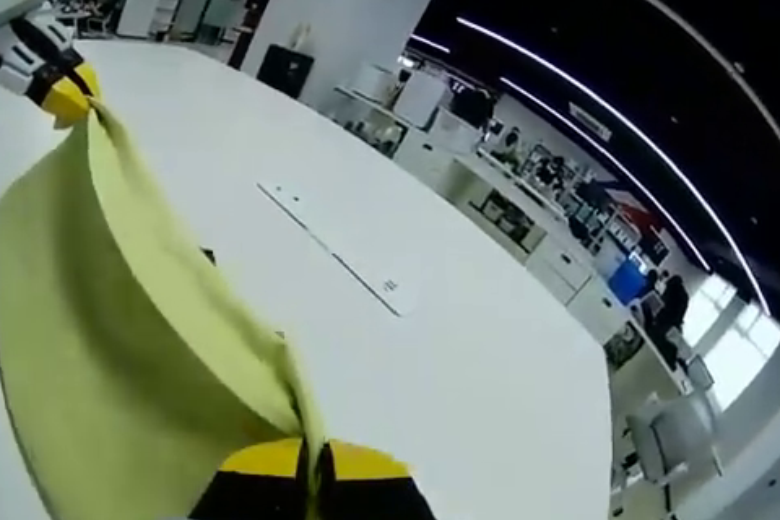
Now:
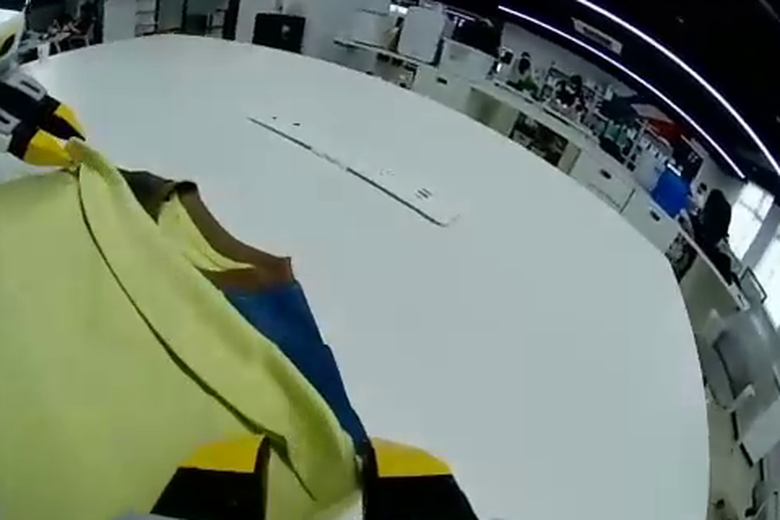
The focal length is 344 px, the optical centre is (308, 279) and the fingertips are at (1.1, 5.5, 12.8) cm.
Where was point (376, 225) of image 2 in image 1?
[349, 311]
